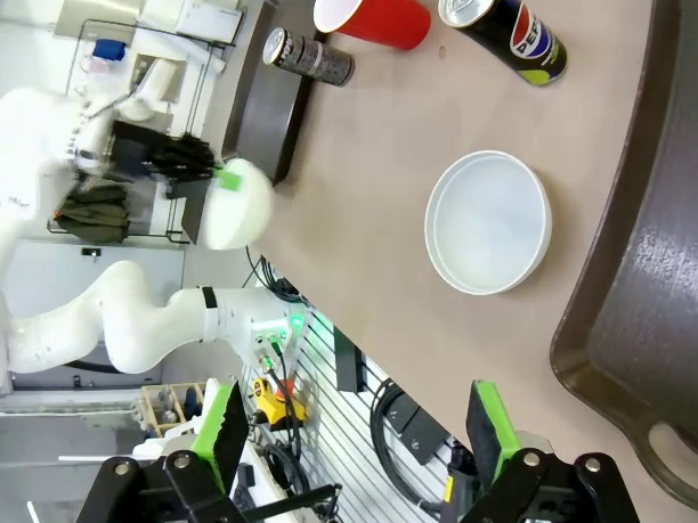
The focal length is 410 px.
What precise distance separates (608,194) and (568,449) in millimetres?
203

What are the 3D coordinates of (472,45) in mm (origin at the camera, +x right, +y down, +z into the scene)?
(125, -220, 369)

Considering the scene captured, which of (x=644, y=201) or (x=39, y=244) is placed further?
(x=39, y=244)

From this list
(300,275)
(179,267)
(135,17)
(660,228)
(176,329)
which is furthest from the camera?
(179,267)

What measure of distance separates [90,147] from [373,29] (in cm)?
32.5

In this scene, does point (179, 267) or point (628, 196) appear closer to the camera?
point (628, 196)

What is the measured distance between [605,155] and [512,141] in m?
0.09

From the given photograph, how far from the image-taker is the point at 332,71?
19.77 inches

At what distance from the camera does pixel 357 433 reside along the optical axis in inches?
27.83

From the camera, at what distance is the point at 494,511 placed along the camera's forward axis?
0.238 feet

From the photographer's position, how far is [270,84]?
26.79 inches

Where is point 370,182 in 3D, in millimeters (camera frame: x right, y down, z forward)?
(25, -94, 489)

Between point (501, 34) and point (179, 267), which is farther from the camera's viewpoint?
point (179, 267)

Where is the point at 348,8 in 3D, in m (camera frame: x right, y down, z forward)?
(-0.001, -0.249, 0.356)

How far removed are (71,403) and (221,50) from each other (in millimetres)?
3706

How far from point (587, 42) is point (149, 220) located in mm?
4104

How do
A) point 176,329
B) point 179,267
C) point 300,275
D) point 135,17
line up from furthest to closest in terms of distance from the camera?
1. point 179,267
2. point 135,17
3. point 176,329
4. point 300,275

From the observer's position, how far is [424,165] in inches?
16.58

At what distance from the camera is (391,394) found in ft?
2.07

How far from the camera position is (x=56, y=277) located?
3.39 metres

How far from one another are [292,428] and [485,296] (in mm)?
631

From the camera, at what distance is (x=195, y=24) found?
316.9 centimetres

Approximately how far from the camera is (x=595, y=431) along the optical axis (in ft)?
0.85
